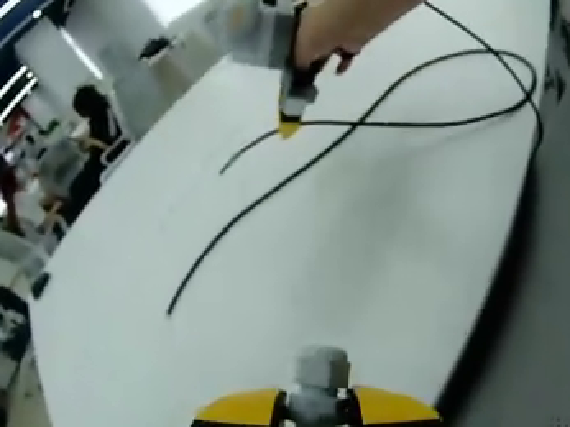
What's the 3D distance the spot at pixel (334, 191) to the spot at pixel (370, 304)? No need to be exact. Reply in plain English.
Answer: The 3D distance between the spot at pixel (334, 191) and the spot at pixel (370, 304) comes to 177 millimeters.
What's the 3D distance the spot at pixel (107, 303) to the spot at pixel (96, 161)? No need to be exact. Reply in plain English.
Answer: The 3D distance between the spot at pixel (107, 303) and the spot at pixel (96, 161) comes to 2056 millimeters.
What's the 3D distance the spot at pixel (138, 94) to the spot at pixel (224, 168)? No need to be exact. Reply in plain English.
Answer: The 3D distance between the spot at pixel (138, 94) and the spot at pixel (224, 168) comes to 1041 millimeters.
whats closer to the camera the spot at pixel (401, 416) or the spot at pixel (138, 94)
Reply in plain English.
Answer: Comparing how far the spot at pixel (401, 416) and the spot at pixel (138, 94) are from the camera, the nearer is the spot at pixel (401, 416).
From the camera, how far is the spot at pixel (224, 168)? No need to be exact. Reply in plain English.
Answer: The spot at pixel (224, 168) sits 655 millimeters from the camera.
Compute the depth of the spot at pixel (107, 303) in camera coordinates. No need to be exact. Reply in plain English.
Answer: The estimated depth of the spot at pixel (107, 303) from the camera is 591 millimeters.
Where along the depth axis is the spot at pixel (96, 161), counting from the camera? No need to be exact. Reply in plain English.
Answer: The distance from the camera to the spot at pixel (96, 161) is 2273 millimeters.
Estimate the distance from the camera to the spot at pixel (334, 191). No need to be exact. Reply in plain English.
Answer: The spot at pixel (334, 191) has a depth from the camera of 451 millimeters.
